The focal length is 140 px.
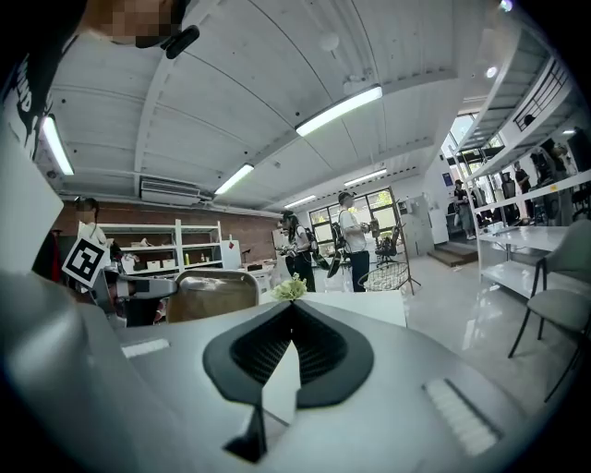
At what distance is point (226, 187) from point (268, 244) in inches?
110.39

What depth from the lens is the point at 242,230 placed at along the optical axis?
438.8 cm

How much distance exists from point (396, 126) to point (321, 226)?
11.421 feet

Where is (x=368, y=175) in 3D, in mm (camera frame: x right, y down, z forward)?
(1918, -1457, 3102)

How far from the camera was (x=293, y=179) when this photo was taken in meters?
3.544

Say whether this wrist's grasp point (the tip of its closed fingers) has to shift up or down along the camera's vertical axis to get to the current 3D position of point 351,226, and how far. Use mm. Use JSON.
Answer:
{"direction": "up", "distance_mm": 150}

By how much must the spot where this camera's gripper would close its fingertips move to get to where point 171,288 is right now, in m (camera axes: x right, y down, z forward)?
(-0.196, 0.039, 0.077)

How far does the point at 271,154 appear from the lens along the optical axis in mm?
2181

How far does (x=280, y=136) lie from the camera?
201.9 cm

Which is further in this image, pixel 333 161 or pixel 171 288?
pixel 333 161

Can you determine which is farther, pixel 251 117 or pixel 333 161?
pixel 333 161

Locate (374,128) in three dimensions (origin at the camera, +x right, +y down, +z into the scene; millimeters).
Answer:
(1499, -1921, 1980)

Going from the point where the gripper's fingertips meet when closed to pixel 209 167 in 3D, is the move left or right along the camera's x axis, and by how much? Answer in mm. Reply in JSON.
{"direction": "left", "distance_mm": 1601}

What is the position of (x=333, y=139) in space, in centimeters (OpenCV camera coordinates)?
(77.1, -174.6, 225.4)

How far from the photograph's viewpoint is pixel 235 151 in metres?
2.139

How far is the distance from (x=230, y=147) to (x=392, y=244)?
4203 mm

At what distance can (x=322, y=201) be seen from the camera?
4693 mm

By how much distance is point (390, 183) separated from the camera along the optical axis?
376.4 cm

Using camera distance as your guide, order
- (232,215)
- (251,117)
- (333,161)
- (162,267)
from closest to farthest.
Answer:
(251,117) < (162,267) < (333,161) < (232,215)

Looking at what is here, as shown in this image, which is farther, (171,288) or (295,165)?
(295,165)

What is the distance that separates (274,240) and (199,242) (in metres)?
2.635

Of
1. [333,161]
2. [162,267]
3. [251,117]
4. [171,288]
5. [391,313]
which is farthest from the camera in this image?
[333,161]

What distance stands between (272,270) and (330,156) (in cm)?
262.5

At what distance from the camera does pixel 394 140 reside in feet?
7.501

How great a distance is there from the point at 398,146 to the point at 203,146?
397.9 centimetres

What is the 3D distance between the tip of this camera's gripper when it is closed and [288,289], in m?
0.634

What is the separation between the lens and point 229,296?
8.53 inches
